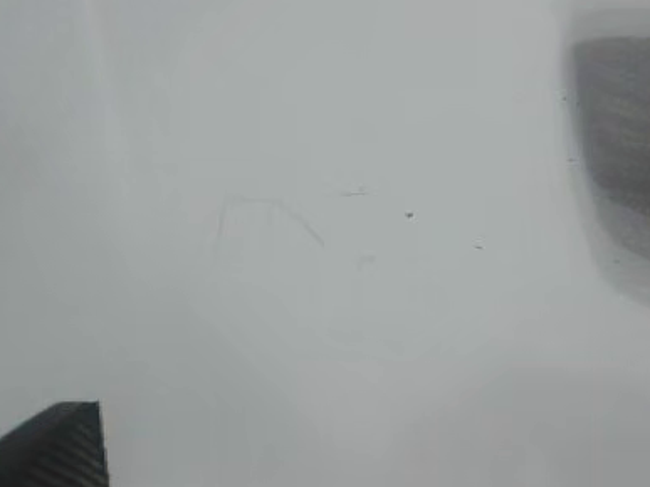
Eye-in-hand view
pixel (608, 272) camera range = 448 millimetres
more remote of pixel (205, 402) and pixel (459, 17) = pixel (459, 17)
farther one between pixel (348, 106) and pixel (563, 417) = pixel (348, 106)
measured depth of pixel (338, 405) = 410 millimetres
